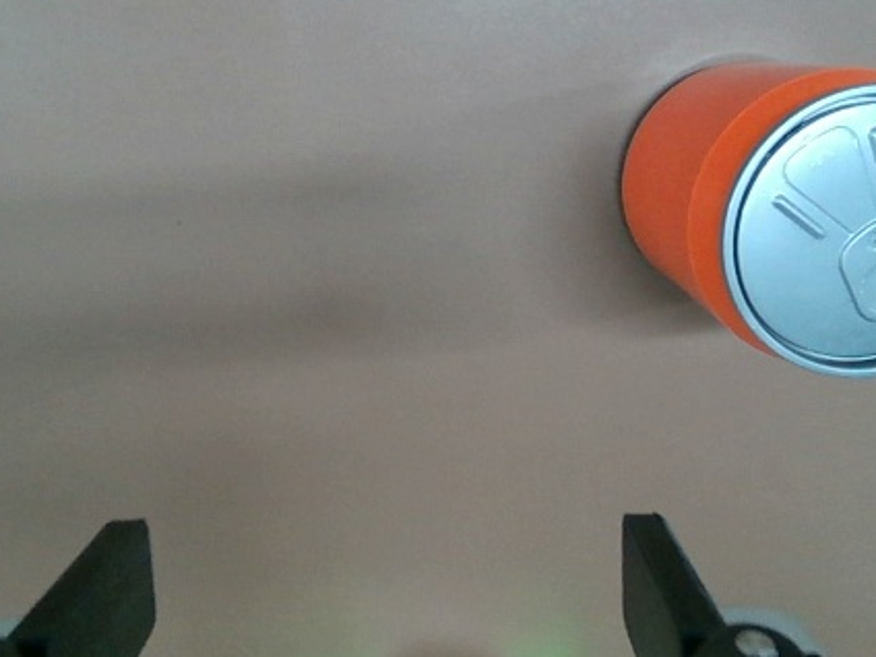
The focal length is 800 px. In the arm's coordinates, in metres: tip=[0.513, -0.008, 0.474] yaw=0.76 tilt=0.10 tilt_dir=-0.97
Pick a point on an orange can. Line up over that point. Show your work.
Orange can: at (682, 205)
Where the gripper would land: (430, 184)
Offset right in the picture ≈ 0.158 m
Offset up in the picture ≈ 0.008 m (measured in the arm's xy plane; from this camera angle, the point appears below the landing spot)
Picture right, in the arm's axes = (cos(yaw), sin(yaw)) = (cos(0.76), sin(0.76)) = (0.725, 0.689)
Picture up, in the arm's axes = (-sin(yaw), cos(yaw)) = (-0.689, 0.725)
Move = offset right × picture right + offset up × picture up = 0.158 × (0.725, 0.689) + 0.008 × (-0.689, 0.725) = (0.109, 0.115) m
New position = tip + move = (0.513, -0.008) + (0.109, 0.115) = (0.622, 0.107) m
Length of the move = √(0.109² + 0.115²) = 0.158 m
Lined up already (within 0.02 m)? 0.158 ≥ 0.02, so no
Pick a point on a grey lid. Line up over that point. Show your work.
Grey lid: at (868, 230)
Where the gripper would land: (430, 184)
Offset right in the picture ≈ 0.244 m
Offset up in the picture ≈ 0.003 m
Picture right, in the arm's axes = (cos(yaw), sin(yaw)) = (cos(0.76), sin(0.76)) = (0.725, 0.689)
Picture up, in the arm's axes = (-sin(yaw), cos(yaw)) = (-0.689, 0.725)
Move = offset right × picture right + offset up × picture up = 0.244 × (0.725, 0.689) + 0.003 × (-0.689, 0.725) = (0.175, 0.170) m
New position = tip + move = (0.513, -0.008) + (0.175, 0.170) = (0.688, 0.162) m
Length of the move = √(0.175² + 0.170²) = 0.244 m
Lined up already (within 0.02 m)? 0.244 ≥ 0.02, so no
